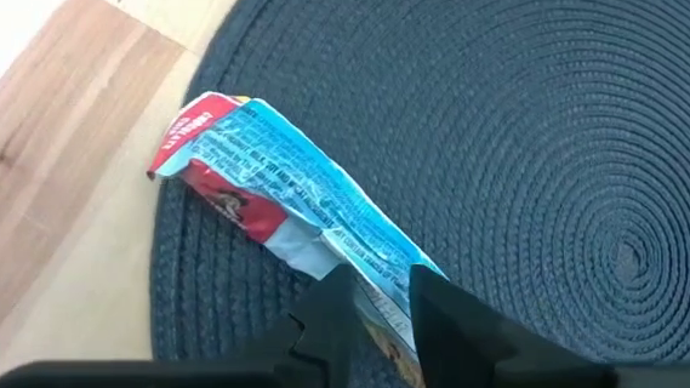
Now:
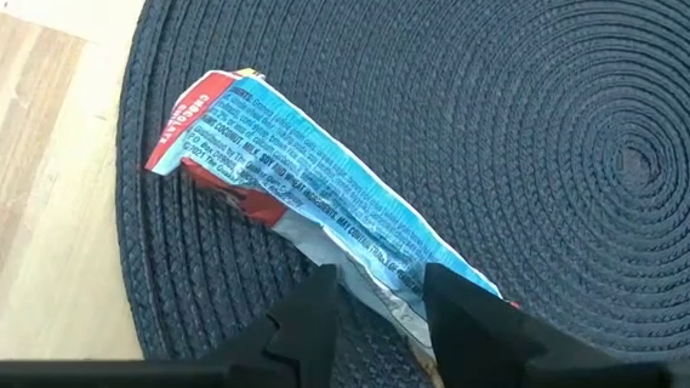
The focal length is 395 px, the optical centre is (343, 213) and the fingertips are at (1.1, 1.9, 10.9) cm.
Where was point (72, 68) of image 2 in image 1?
[166, 70]
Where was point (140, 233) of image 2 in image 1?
[176, 228]
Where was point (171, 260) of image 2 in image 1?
[200, 261]
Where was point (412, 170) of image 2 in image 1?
[435, 222]
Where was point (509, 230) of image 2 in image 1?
[510, 296]
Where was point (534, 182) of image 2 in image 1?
[539, 256]
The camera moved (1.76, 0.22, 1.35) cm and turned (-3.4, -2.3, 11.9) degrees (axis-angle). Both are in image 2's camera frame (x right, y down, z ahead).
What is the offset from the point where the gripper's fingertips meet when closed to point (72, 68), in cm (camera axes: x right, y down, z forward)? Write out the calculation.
Same point in image 1: (166, 70)
Lens distortion: small
Without the rotation = (166, 70) rotated by (3.4, 2.3, -11.9) degrees = (153, 84)
Disparity in x = 153 - 72 = 81 px
Pixels from centre = 153 - 343 = -190 px
Depth = (focal length * move right - pixels from centre * move ahead) / disparity = (395 * 1.76 - (-190) * 1.35) / 81 = (695.2 - (-256.5)) / 81 = 951.7 / 81 = 11.7 cm
Right of the camera ≈ -8.2 cm
Down from the camera ≈ -4.4 cm
Offset = (right, down, depth) - fingertips = (-8.2, -4.4, 11.7) - (1.1, 1.9, 10.9) = (-9.3, -6.3, 0.8) cm
Would the fingertips close on that exact spot? no
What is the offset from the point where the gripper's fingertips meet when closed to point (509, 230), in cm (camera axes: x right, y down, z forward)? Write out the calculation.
Same point in image 1: (510, 296)
Lens distortion: small
Without the rotation = (510, 296) rotated by (3.4, 2.3, -11.9) degrees = (539, 235)
Disparity in x = 539 - 509 = 30 px
Pixels from centre = 539 - 343 = 196 px
Depth = (focal length * move right - pixels from centre * move ahead) / disparity = (395 * 1.76 - 196 * 1.35) / 30 = (695.2 - 264.6) / 30 = 430.6 / 30 = 14.4 cm
Right of the camera = (x - centre x) * depth / focal length = (509 - 343) * 14.4 / 395 = 6.1 cm
Down from the camera = (y - centre y) * depth / focal length = (230 - 213) * 14.4 / 395 = 0.6 cm
Offset = (right, down, depth) - fingertips = (6.1, 0.6, 14.4) - (1.1, 1.9, 10.9) = (5.0, -1.3, 3.5) cm
Would the fingertips close on that exact spot? no
